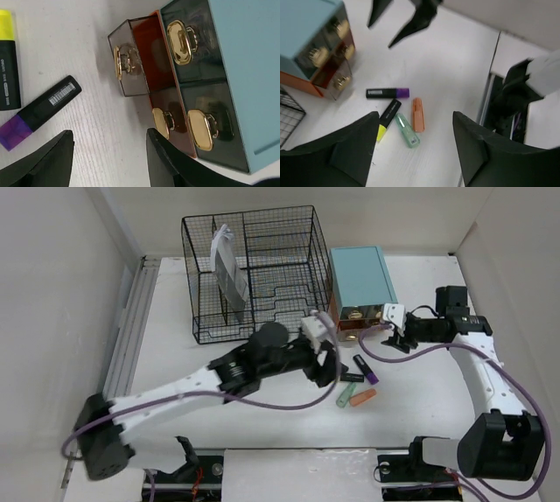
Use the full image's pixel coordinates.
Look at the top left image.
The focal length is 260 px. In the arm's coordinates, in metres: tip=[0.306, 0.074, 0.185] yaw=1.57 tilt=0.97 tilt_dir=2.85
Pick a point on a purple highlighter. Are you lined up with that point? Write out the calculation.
Purple highlighter: at (36, 113)
Where the gripper would land if lowered vertically: (60, 125)
Offset right in the image ≈ -0.028 m
Offset up in the image ≈ 0.015 m
Image right, in the arm's axes = (cos(yaw), sin(yaw)) = (cos(1.57), sin(1.57)) = (0.001, 1.000)
Image up, in the arm's axes = (-sin(yaw), cos(yaw)) = (-1.000, 0.001)
Move = offset right · image right + offset up · image up = -0.028 · (0.001, 1.000) + 0.015 · (-1.000, 0.001) = (-0.015, -0.028) m
New position = tip + move = (0.306, 0.074) + (-0.015, -0.028) = (0.291, 0.046) m
Distance to move = √((-0.015)² + (-0.028)²) = 0.032 m
Lined up (within 0.02 m)? 0.032 ≥ 0.02, so no
